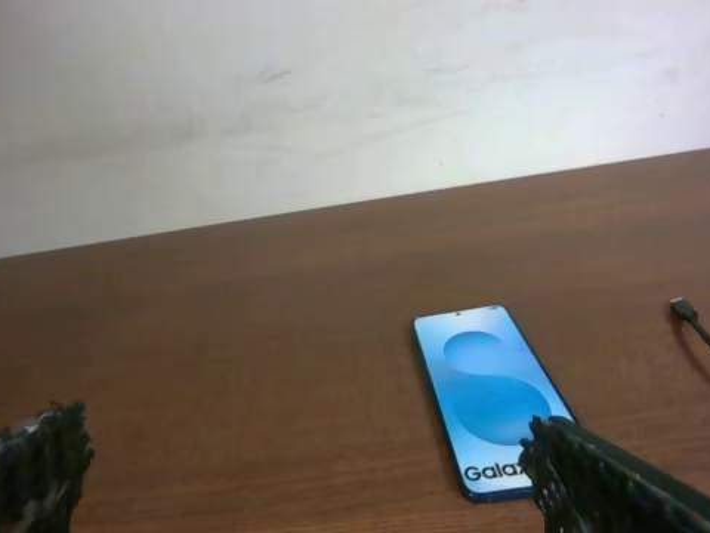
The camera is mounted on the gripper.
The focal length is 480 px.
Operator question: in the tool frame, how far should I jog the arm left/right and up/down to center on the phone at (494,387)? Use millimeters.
116 millimeters right, 133 millimeters down.
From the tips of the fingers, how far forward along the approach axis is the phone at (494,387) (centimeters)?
17 centimeters.
